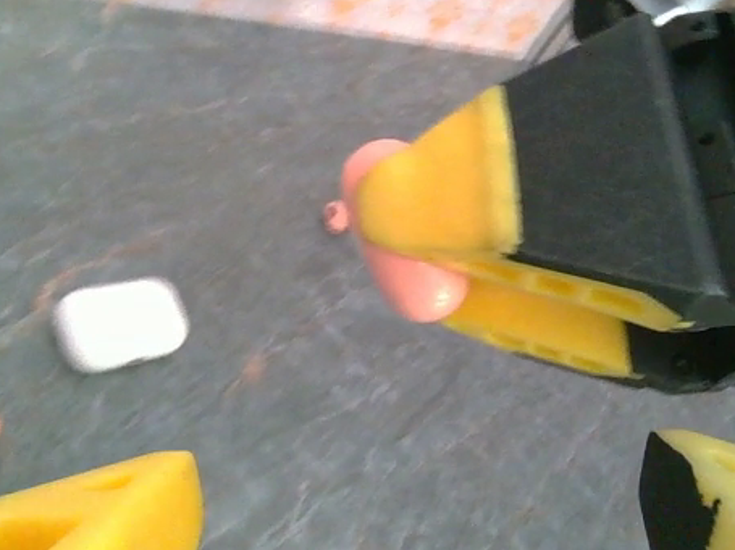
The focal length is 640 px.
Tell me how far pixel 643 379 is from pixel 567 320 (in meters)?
0.025

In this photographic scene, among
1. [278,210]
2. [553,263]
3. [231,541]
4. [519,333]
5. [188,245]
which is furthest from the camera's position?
[278,210]

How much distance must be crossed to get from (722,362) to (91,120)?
405 millimetres

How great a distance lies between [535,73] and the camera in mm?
121

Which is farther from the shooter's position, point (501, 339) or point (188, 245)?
point (188, 245)

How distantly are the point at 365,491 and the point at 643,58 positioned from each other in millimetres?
291

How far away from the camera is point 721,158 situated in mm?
113

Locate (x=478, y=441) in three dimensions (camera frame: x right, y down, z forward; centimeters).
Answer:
(7.2, 10.6, 40.9)

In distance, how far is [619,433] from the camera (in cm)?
47.3

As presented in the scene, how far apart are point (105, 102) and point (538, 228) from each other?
40.7 cm

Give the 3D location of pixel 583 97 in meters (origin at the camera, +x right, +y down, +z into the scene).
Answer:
(0.041, -0.034, 0.117)

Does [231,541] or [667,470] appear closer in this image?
[667,470]

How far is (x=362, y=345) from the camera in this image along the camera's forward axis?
413mm

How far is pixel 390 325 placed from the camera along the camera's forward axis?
0.435m

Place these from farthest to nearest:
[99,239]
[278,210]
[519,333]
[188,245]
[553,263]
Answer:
[278,210]
[188,245]
[99,239]
[519,333]
[553,263]

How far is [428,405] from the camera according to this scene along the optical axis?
0.408 meters

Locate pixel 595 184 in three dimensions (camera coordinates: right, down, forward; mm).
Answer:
(41, -16, 112)

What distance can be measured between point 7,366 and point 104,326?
45mm

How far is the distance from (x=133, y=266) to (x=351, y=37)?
1.295ft

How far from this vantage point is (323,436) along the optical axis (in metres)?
0.363

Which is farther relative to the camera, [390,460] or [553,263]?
[390,460]

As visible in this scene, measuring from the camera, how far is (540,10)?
2.618 feet

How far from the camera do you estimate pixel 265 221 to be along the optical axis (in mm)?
442
